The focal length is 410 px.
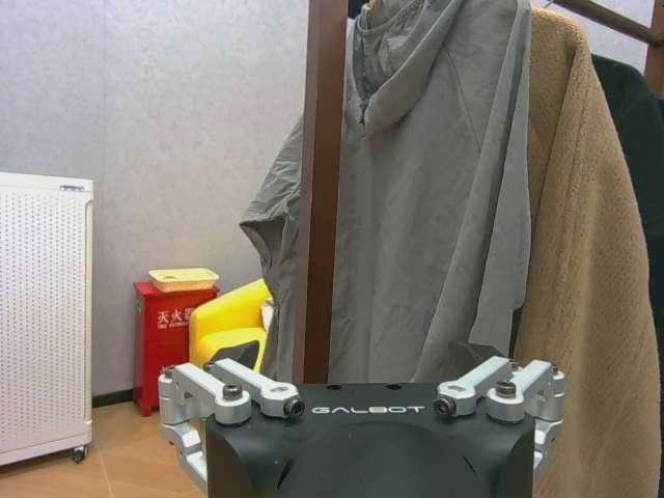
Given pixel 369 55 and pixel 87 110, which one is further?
pixel 87 110

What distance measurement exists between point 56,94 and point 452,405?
187.6cm

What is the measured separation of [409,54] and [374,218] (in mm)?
201

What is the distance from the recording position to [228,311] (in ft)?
5.987

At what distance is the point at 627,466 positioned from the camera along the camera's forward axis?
1.238ft

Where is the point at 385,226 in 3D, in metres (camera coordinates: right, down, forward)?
(0.061, -0.032, 0.483)

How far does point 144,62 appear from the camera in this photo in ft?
5.518

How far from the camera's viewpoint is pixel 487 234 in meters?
0.365

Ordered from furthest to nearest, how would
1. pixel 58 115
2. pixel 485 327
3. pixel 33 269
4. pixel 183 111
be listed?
pixel 183 111 > pixel 58 115 > pixel 33 269 > pixel 485 327

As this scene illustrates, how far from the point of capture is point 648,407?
0.382 meters

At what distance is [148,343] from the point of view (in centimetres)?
170.6

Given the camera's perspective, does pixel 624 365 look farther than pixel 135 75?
No

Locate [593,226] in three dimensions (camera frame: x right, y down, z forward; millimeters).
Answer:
(244, -26, 379)

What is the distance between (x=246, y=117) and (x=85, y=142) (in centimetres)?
72.8

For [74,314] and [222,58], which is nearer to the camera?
[74,314]

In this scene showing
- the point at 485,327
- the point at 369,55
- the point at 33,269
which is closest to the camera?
the point at 485,327

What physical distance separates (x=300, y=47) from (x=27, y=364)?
6.063 ft

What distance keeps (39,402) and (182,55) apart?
1468mm

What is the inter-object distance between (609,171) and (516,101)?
11.7cm

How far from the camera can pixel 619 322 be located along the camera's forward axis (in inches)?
14.87

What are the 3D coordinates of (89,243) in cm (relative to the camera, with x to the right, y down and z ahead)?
(-84.5, -3.7, 140.2)

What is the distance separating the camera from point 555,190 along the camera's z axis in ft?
1.259

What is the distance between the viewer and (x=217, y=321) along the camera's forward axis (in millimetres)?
1803
